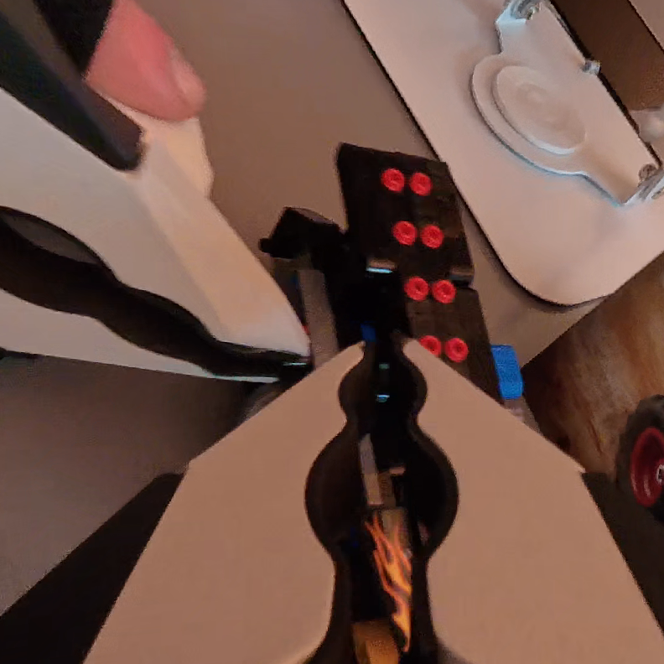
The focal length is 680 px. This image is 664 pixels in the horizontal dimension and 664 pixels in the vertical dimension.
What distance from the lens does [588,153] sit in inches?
15.25

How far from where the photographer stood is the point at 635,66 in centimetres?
48.3

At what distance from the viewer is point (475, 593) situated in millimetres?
73

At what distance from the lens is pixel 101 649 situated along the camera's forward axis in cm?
6.9

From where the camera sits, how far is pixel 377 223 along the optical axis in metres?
0.176
